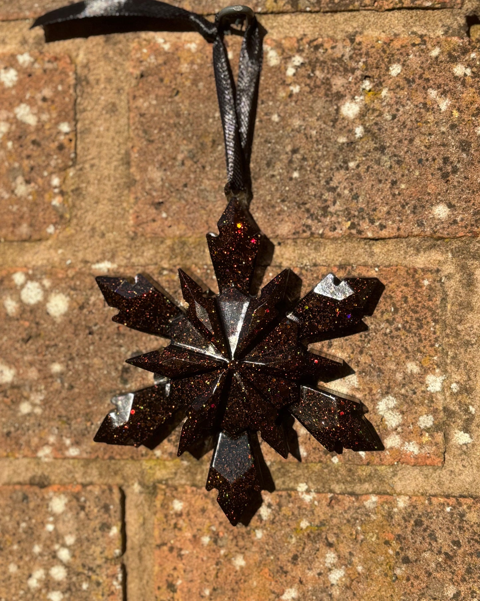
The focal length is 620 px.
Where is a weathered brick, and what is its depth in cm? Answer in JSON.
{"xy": [385, 372], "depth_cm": 20.5}
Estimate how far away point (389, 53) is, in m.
0.20
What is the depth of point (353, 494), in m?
0.20
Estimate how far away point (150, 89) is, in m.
0.21
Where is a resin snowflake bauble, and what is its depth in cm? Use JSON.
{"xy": [239, 361], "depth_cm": 19.4}
